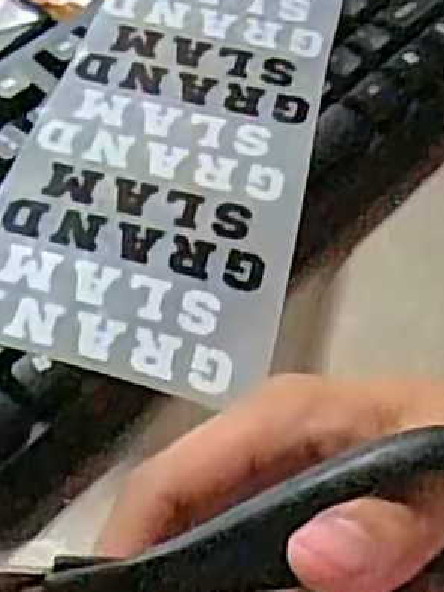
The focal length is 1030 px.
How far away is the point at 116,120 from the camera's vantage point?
1.208 feet

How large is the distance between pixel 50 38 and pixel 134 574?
247 mm

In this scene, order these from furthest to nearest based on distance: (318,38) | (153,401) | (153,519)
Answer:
(318,38)
(153,401)
(153,519)

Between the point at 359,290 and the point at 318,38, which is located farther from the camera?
the point at 318,38

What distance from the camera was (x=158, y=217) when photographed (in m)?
0.346

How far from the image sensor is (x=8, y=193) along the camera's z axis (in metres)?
0.346

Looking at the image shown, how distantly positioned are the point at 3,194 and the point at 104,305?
5.6 cm

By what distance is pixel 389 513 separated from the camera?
0.670 feet

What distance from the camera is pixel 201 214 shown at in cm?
34.8

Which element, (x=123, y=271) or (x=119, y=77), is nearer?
(x=123, y=271)

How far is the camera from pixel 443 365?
339 millimetres

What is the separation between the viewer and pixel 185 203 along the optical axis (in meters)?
0.350

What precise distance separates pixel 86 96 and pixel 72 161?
0.102ft

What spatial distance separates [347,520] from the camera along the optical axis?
201 mm

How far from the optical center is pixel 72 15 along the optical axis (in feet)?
1.361

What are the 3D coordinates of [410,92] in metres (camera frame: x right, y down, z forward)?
(0.073, -0.079, 0.398)

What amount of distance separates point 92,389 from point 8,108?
117 mm

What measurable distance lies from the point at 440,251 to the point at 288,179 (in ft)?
0.202

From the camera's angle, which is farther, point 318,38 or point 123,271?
point 318,38

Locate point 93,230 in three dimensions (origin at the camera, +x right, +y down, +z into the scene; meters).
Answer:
(-0.043, -0.022, 0.341)

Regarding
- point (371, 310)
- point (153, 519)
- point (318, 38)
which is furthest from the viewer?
point (318, 38)

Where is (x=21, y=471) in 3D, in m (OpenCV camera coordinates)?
(-0.059, 0.051, 0.308)

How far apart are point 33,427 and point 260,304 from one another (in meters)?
0.080
